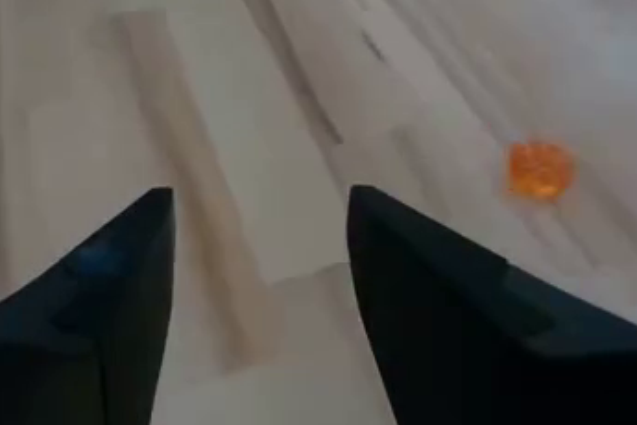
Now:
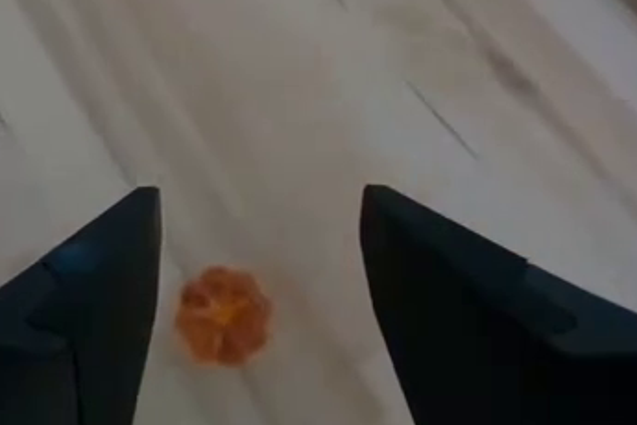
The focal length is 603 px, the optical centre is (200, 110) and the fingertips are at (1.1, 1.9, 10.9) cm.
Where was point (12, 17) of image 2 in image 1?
[391, 18]
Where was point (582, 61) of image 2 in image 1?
out of view
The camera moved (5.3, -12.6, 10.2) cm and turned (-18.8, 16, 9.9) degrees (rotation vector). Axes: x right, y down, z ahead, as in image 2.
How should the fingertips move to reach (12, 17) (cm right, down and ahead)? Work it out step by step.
In image 1: (391, 18)
Lens distortion: small
Without the rotation = (391, 18) rotated by (18.8, -16, -9.9) degrees = (190, -214)
Disparity in y = -214 - 17 = -231 px
Pixels from centre = -214 - 110 = -324 px
Depth = (focal length * move down - pixels from centre * move ahead) / disparity = (603 * (-12.6) - (-324) * 10.2) / (-231) = (-7597.8 - (-3304.8)) / (-231) = -4293 / (-231) = 18.6 cm
Right of the camera = (x - centre x) * depth / focal length = (12 - 200) * 18.6 / 603 = -5.8 cm
Down from the camera = (y - centre y) * depth / focal length = (17 - 110) * 18.6 / 603 = -2.9 cm
Offset = (right, down, depth) - fingertips = (-5.8, -2.9, 18.6) - (1.1, 1.9, 10.9) = (-6.9, -4.8, 7.7) cm
Between the fingers? no
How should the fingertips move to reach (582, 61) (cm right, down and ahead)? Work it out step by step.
In image 1: out of view, so can't triangulate
Depth by eye ≈ 18.1 cm
Right of the camera = (x - centre x) * depth / focal length = (582 - 200) * 18.1 / 603 = 11.5 cm
Down from the camera = (y - centre y) * depth / focal length = (61 - 110) * 18.1 / 603 = -1.5 cm
Offset = (right, down, depth) - fingertips = (11.5, -1.5, 18.1) - (1.1, 1.9, 10.9) = (10.4, -3.4, 7.2) cm
Between the fingers? no
